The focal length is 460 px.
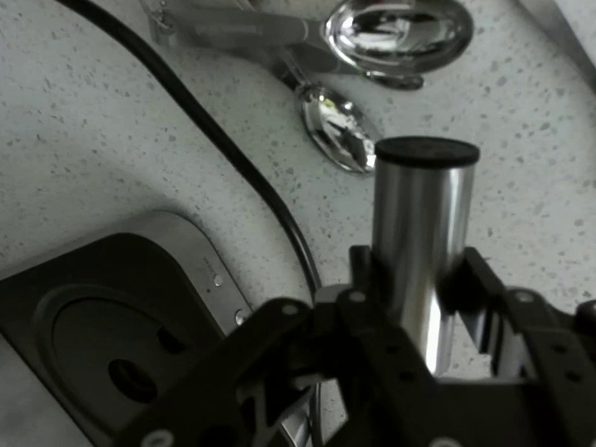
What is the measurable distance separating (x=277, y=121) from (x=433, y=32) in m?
0.08

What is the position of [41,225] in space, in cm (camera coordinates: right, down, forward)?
(-16.3, 0.1, 30.4)

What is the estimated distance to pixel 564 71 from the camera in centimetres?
15.9

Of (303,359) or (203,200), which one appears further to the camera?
(203,200)

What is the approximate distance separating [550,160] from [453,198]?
68 millimetres

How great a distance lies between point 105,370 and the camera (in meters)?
0.29

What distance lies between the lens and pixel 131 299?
0.818 feet

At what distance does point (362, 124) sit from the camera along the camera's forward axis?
0.19 metres

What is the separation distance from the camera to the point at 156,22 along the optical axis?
207mm

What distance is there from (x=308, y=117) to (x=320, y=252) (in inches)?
2.75

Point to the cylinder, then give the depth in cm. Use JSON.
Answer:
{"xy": [421, 205], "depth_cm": 13.5}

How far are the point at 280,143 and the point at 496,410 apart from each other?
15.5 cm

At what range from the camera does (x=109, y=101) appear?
23.9 cm

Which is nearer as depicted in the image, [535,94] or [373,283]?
[373,283]

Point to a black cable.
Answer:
(226, 142)

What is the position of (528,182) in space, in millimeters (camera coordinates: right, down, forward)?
(93, -17, 179)

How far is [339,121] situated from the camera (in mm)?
192

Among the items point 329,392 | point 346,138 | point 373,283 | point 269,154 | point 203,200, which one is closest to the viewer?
point 373,283

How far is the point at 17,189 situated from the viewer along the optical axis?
0.30 metres
